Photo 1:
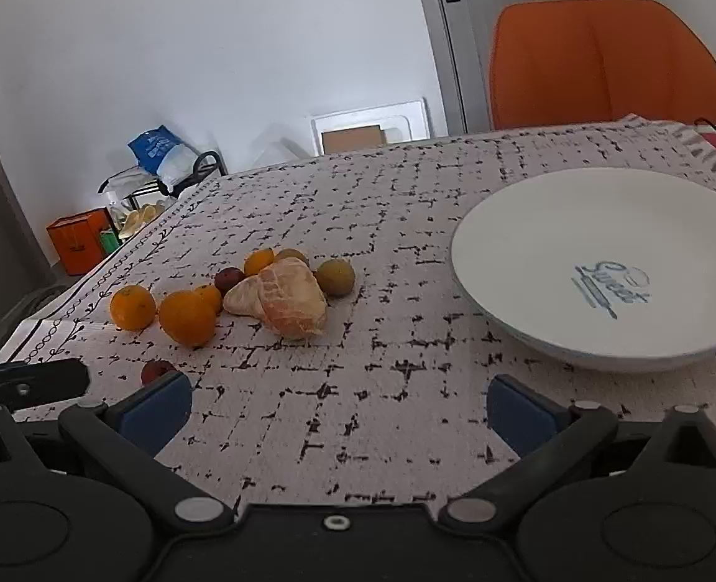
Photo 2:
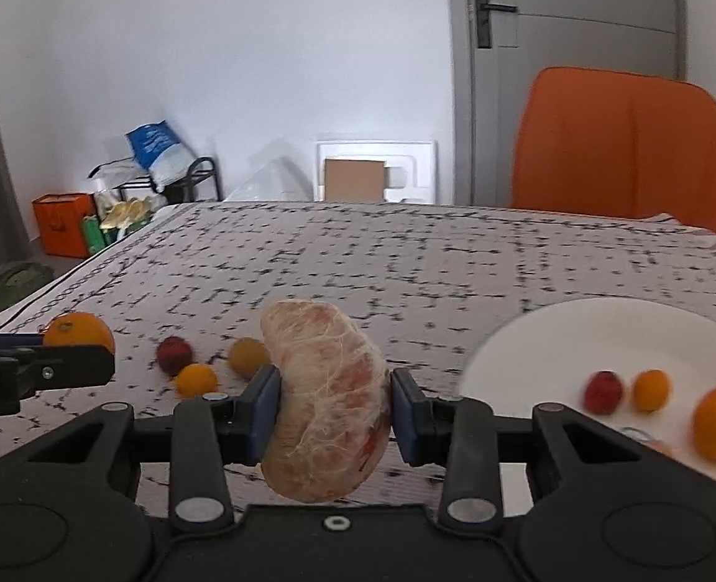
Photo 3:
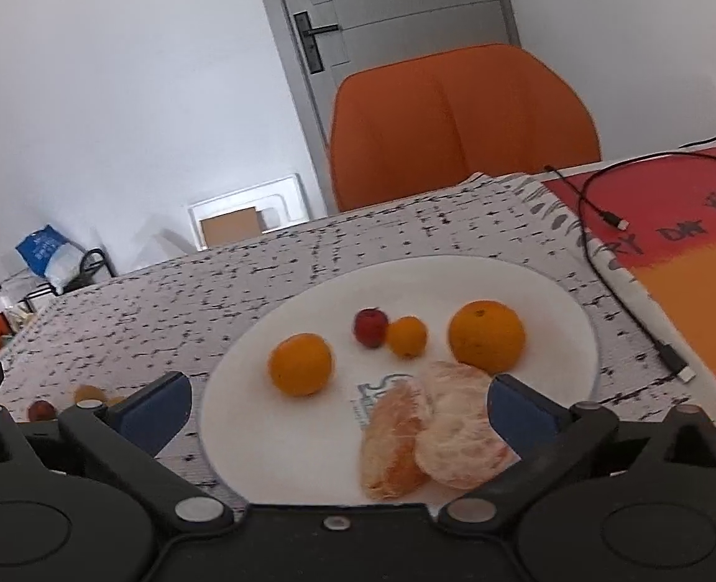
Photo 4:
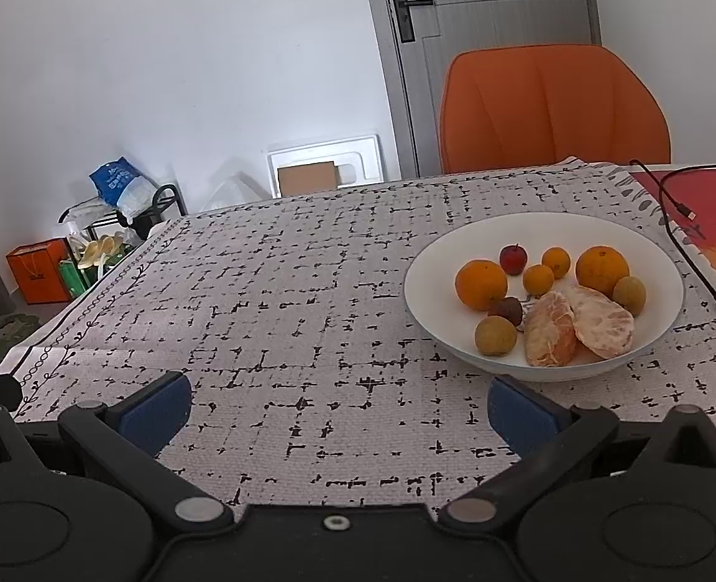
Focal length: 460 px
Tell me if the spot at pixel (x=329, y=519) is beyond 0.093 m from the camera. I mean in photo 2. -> No.
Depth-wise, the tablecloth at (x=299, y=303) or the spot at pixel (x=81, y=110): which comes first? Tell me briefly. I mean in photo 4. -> The tablecloth at (x=299, y=303), by the look of it.
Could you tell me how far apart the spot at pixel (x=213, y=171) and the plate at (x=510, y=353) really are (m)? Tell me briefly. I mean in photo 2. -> approx 1.88 m
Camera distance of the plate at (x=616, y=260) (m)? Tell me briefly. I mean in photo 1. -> Somewhere near 0.27 m.
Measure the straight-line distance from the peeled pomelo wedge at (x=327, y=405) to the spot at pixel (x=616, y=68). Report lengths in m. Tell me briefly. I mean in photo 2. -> Around 1.72 m.
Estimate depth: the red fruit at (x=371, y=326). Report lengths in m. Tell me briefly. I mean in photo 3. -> 0.29 m from the camera.
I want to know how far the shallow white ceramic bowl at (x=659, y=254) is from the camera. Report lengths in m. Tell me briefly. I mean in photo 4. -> Roughly 0.30 m.
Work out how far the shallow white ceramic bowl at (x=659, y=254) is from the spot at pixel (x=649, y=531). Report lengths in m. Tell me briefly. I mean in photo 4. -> Straight line: 0.32 m.
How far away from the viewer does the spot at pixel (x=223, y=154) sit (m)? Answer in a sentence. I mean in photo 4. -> The depth is 1.89 m.
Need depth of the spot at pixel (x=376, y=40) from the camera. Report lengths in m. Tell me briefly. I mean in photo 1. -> 1.56 m from the camera.
